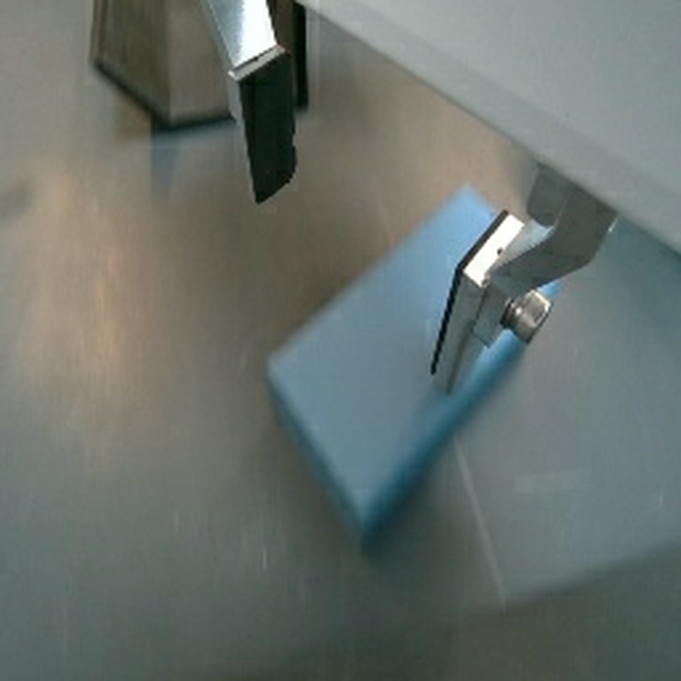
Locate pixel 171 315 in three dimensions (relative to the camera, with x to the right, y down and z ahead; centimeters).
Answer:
(-7.1, -0.8, 18.1)

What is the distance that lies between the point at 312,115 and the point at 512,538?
0.191m

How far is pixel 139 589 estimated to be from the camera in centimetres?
13.7

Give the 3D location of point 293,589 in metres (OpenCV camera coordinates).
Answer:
(-0.013, 0.062, 0.138)

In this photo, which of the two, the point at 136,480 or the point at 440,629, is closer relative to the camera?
the point at 440,629

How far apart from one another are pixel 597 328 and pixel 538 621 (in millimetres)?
106

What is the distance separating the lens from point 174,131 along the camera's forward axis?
230 mm

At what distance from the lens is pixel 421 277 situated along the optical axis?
0.152 m

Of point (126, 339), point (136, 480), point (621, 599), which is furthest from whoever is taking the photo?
point (126, 339)

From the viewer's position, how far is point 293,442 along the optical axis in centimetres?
15.9

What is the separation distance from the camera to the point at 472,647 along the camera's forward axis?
0.118 metres

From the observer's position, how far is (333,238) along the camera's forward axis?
20.1 centimetres

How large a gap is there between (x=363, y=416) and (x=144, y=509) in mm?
83

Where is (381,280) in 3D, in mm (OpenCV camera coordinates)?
(18, -16, 152)

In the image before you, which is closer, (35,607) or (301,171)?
(35,607)

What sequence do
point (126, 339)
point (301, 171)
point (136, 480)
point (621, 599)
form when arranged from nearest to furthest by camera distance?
1. point (621, 599)
2. point (136, 480)
3. point (126, 339)
4. point (301, 171)

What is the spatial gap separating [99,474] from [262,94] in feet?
0.394

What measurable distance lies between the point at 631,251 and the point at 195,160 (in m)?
0.224

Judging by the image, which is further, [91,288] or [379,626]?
[91,288]

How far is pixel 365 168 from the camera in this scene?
0.724 feet

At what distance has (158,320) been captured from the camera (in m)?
0.180

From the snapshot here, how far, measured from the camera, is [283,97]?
0.152 m

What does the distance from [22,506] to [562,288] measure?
231mm
